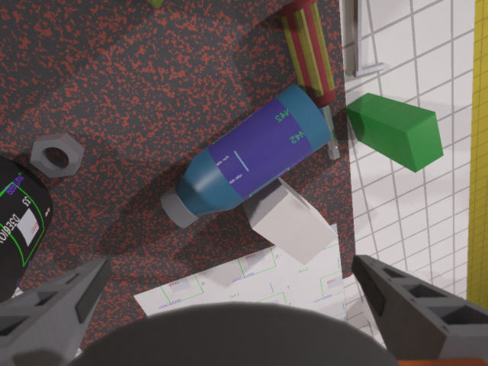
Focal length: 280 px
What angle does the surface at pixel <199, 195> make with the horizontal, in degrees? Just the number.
32
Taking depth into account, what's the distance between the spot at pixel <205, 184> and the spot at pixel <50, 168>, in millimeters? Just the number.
104
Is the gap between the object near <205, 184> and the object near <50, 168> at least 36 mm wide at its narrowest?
yes
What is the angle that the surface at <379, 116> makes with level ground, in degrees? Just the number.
90
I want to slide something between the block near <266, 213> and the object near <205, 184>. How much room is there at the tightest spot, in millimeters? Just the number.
10
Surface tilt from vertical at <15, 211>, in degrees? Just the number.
4
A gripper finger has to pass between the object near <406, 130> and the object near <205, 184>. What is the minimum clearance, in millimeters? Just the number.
32
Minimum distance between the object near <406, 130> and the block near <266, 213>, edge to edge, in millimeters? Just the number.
68
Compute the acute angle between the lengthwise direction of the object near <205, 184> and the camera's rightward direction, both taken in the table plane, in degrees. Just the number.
34
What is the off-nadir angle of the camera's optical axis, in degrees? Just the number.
30
